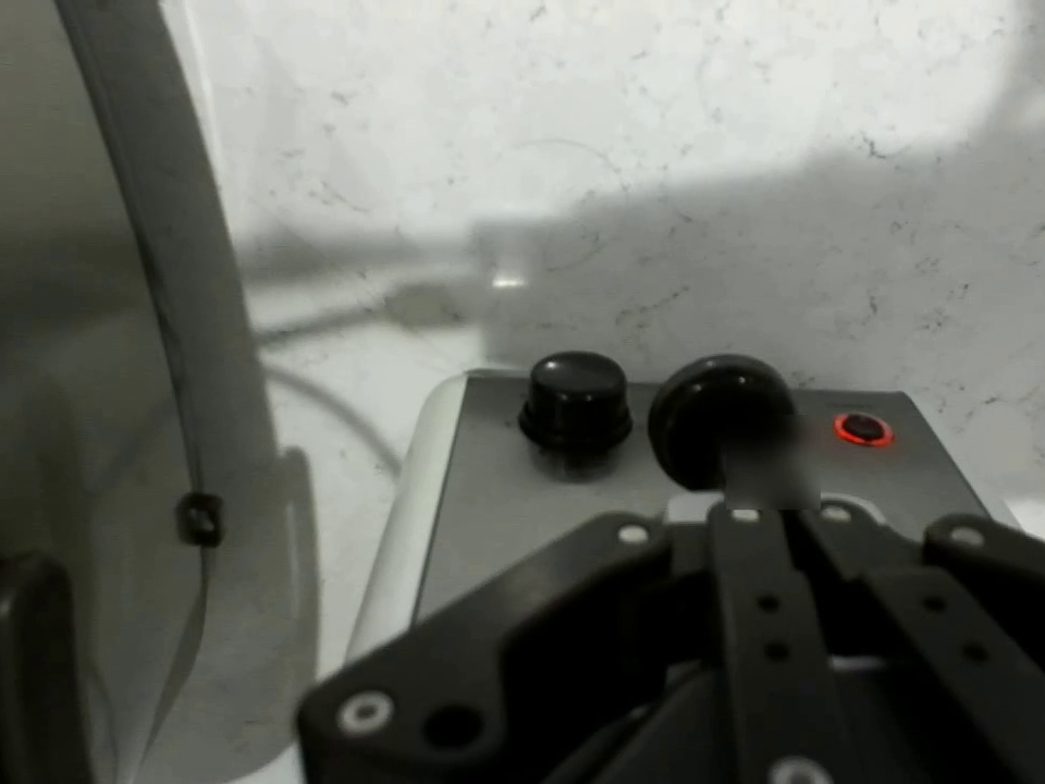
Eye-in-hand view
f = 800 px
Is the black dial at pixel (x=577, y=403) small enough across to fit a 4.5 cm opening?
yep
